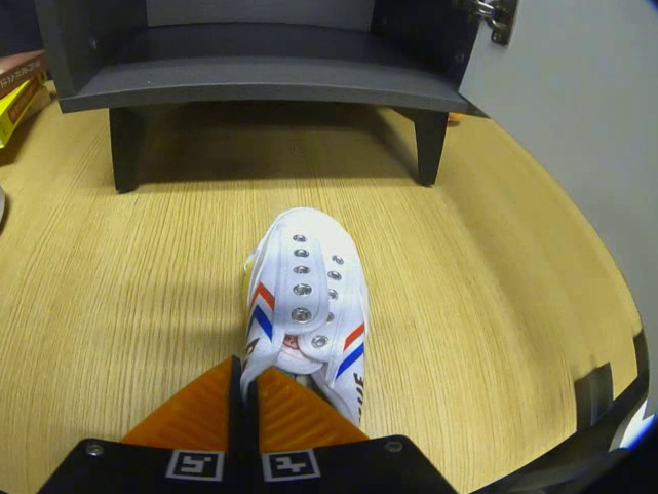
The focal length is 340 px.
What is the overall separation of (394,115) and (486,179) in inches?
7.24

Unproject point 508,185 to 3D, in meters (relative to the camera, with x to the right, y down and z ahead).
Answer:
(0.255, -0.089, 0.414)

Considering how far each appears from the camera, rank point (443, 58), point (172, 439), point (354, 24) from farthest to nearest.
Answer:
point (354, 24)
point (443, 58)
point (172, 439)

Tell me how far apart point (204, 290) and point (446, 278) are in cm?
20.3

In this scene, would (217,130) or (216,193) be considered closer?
(216,193)

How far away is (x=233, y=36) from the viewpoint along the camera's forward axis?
0.993 feet

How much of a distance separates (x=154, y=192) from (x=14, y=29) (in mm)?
656

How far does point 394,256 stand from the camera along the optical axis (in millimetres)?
294

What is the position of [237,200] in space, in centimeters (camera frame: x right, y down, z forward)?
(-8.4, -4.9, 30.3)

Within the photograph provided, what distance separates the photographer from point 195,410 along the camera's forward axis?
9.6 cm

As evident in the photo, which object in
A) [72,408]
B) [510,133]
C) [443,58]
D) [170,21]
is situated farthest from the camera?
[170,21]

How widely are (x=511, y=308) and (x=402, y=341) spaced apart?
0.410ft

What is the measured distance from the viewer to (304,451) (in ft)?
0.240

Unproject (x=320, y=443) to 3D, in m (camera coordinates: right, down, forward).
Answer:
(0.002, 0.067, 0.085)

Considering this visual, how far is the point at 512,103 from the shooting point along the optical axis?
8.28 inches

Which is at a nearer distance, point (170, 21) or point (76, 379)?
point (76, 379)

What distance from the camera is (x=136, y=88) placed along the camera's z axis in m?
0.186

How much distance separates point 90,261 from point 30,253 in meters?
0.069

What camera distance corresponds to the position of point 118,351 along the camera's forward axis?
0.189 meters

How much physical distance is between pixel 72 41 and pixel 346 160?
31.0 centimetres

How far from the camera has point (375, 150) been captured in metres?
0.402

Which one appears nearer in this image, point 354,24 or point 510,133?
point 510,133

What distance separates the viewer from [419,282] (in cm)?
28.0
